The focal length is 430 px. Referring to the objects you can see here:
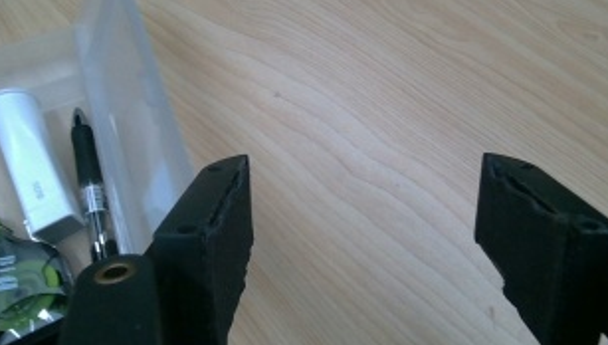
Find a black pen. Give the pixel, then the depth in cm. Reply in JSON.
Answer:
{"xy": [90, 185], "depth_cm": 22.7}

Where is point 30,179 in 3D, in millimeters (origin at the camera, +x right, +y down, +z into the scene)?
(-133, 3, 217)

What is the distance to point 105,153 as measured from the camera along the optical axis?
248mm

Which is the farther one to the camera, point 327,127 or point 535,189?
point 327,127

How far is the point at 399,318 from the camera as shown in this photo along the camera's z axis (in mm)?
198

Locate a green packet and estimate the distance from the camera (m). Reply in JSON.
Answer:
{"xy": [14, 286], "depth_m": 0.191}

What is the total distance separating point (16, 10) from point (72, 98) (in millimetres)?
100

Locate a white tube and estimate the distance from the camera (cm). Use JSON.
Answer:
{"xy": [30, 163], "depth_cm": 22.2}

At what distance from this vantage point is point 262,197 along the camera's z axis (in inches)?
9.08

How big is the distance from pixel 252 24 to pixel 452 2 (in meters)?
0.141

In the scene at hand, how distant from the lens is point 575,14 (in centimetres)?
28.4

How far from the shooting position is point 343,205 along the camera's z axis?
0.742 ft

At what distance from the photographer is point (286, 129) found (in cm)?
25.0

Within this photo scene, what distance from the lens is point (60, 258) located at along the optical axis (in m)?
0.204

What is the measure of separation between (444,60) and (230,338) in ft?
0.670

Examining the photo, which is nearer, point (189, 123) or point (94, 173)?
point (94, 173)

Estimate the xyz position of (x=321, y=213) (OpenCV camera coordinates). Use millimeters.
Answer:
(10, 21, 225)

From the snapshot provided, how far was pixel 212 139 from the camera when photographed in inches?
9.81

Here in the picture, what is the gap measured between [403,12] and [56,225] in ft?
0.798

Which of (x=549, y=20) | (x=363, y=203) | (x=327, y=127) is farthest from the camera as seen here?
(x=549, y=20)
